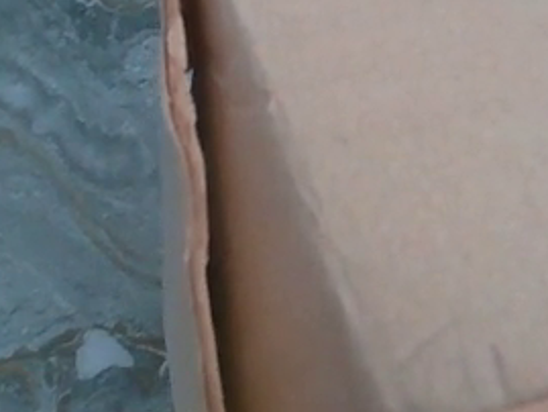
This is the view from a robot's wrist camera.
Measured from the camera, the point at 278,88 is 5.5 centimetres away.
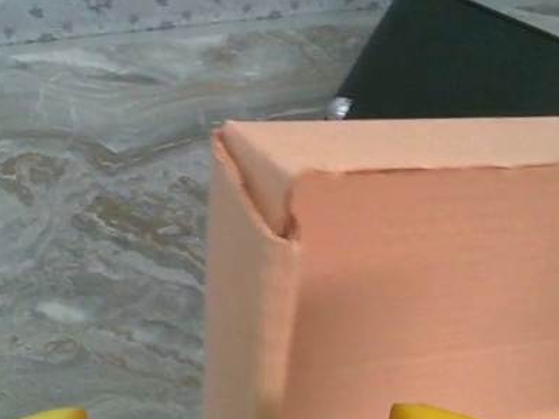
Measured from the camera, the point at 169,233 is 41.1 centimetres away.
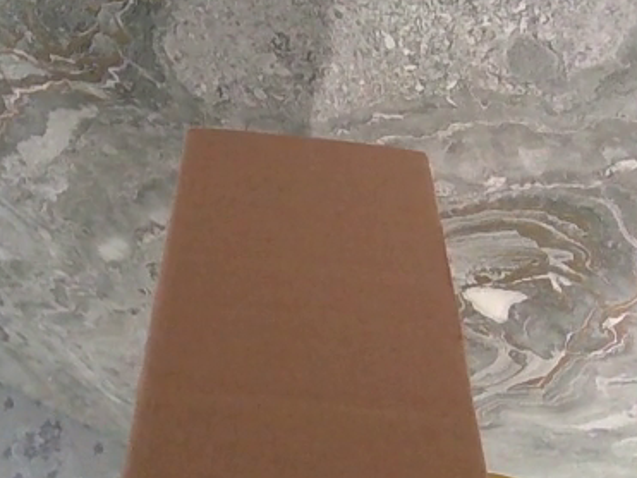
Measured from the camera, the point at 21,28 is 20.9 centimetres away.
